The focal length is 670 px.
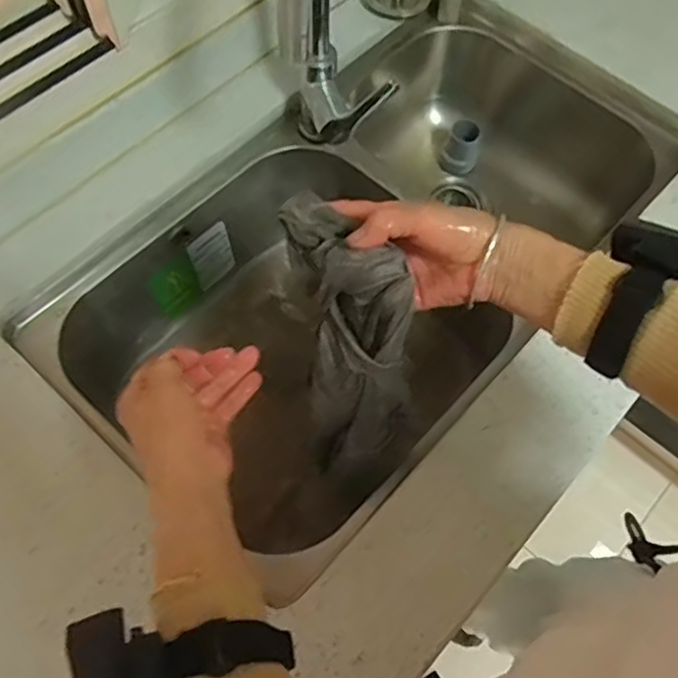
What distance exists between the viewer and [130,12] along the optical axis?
65.3cm

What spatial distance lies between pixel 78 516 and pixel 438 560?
30.5cm

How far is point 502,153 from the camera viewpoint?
0.994 m

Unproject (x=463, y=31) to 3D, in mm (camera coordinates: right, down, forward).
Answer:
(169, -416, 905)

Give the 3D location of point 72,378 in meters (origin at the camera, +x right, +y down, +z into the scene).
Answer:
(-0.272, 0.040, 0.684)

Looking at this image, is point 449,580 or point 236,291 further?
point 236,291

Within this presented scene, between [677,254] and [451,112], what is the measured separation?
25.08 inches

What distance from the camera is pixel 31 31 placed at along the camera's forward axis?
2.351ft

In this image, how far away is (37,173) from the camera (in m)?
0.696

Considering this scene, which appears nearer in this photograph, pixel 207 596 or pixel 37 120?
pixel 207 596

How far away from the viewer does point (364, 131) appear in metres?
1.031

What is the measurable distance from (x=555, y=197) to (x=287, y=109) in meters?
0.421

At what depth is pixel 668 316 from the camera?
0.392 meters

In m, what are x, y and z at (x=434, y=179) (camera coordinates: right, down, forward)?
(0.152, -0.254, 1.061)

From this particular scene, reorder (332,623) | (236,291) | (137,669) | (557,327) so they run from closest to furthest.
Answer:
(137,669), (557,327), (332,623), (236,291)

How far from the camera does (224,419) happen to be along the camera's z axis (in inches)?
19.91

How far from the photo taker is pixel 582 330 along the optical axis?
0.425 meters

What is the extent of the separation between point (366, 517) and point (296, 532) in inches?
8.10

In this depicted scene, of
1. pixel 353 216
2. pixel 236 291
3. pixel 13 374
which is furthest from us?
pixel 236 291

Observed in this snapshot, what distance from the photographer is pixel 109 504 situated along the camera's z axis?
56.8 centimetres

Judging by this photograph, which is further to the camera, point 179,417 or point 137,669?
point 179,417

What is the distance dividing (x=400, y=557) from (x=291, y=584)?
0.317 ft

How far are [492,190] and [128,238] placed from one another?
0.567m
